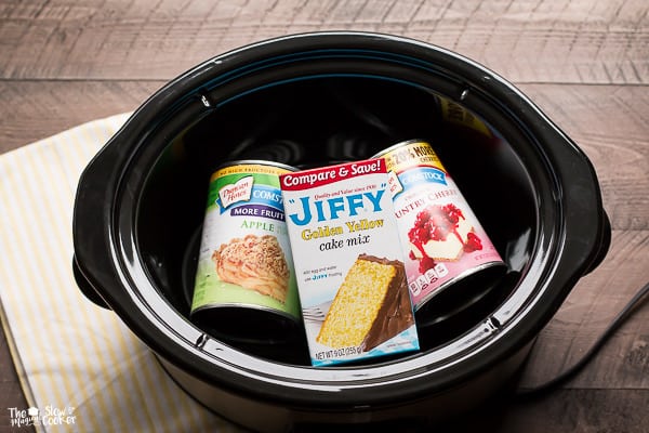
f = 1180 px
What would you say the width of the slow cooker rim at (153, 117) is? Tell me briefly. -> It's about 28.3 cm across.
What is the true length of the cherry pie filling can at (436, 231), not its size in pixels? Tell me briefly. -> I'd say 11.7 cm.
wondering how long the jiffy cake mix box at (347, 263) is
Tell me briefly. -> 12.8 cm end to end.
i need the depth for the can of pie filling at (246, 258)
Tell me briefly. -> Its depth is about 79.3 cm.
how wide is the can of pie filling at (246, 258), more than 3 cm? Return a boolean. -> True
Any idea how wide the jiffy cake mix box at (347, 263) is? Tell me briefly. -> Looks like 7.1 cm.
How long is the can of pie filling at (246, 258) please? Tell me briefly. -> Around 12.1 cm long.
